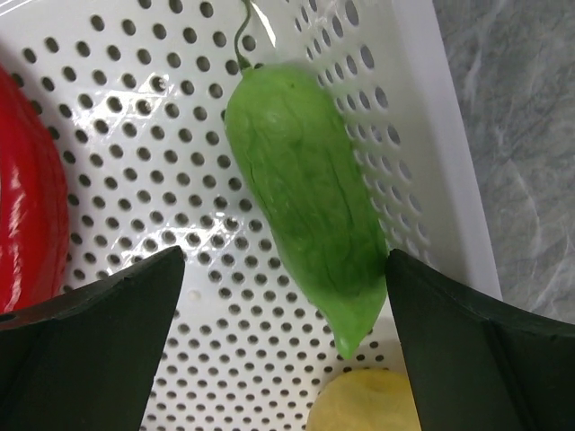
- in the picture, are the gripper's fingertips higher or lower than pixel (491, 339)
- The gripper's fingertips are higher in the picture.
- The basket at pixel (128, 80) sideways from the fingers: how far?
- 2.6 in left to line up with the basket.
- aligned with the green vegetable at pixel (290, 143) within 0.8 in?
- no
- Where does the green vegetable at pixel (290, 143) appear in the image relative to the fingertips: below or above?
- In the image, the green vegetable at pixel (290, 143) is above the fingertips.
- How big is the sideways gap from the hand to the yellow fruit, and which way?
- 1.6 in right.
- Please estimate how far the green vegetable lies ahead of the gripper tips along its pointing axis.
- That'd be 0.7 in.
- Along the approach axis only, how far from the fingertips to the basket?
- Approximately 2.3 in.
